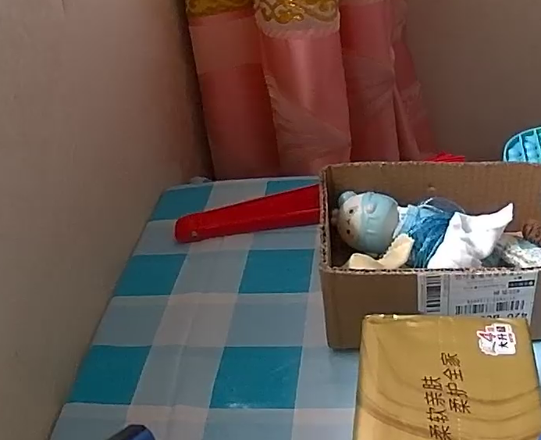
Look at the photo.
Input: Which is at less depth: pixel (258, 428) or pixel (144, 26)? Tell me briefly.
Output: Pixel (258, 428), by the look of it.
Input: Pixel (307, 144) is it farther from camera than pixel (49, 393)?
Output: yes
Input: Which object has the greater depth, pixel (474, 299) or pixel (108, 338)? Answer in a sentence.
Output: Pixel (108, 338) is more distant.
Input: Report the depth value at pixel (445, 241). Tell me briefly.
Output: 14.7 inches, roughly.
